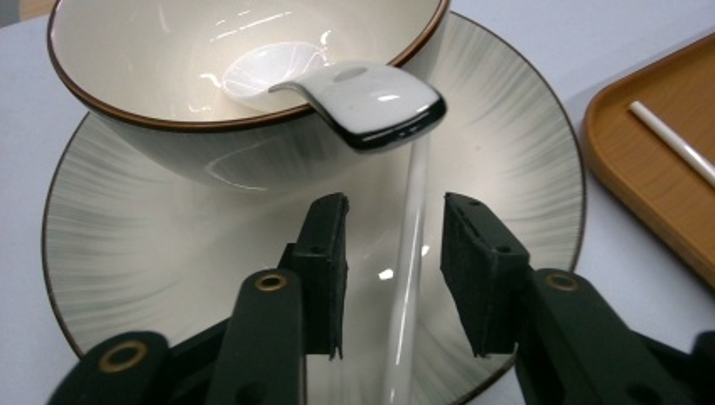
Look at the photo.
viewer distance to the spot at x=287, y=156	9.0 centimeters
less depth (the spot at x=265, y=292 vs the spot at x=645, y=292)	the spot at x=265, y=292
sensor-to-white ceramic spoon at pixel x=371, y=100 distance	5.9 centimeters
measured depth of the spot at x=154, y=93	12.5 centimeters
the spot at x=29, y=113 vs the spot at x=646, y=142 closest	the spot at x=646, y=142
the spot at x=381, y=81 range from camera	6.2 centimeters
